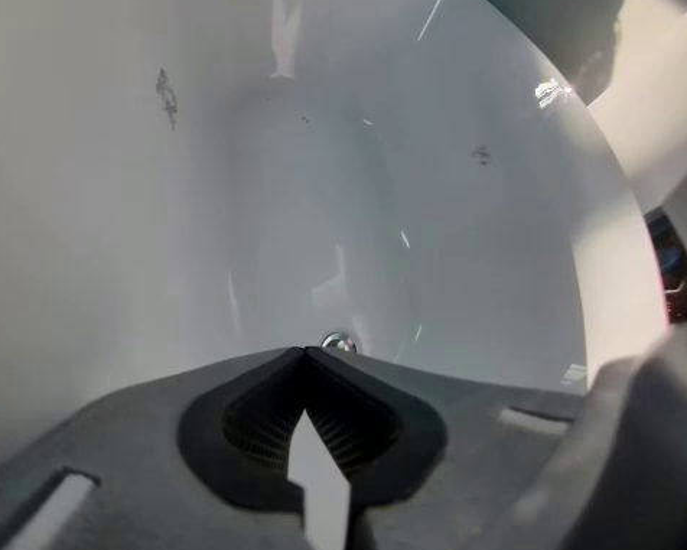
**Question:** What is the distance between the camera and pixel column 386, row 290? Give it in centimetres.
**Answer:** approx. 42.8 centimetres

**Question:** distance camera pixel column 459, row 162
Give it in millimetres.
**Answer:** approx. 391 millimetres

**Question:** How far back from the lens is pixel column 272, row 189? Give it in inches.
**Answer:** approx. 14.9 inches

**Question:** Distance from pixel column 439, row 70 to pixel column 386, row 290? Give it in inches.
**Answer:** approx. 20.7 inches

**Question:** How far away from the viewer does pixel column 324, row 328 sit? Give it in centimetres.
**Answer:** approx. 36.1 centimetres

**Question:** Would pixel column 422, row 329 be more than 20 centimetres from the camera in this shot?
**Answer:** yes

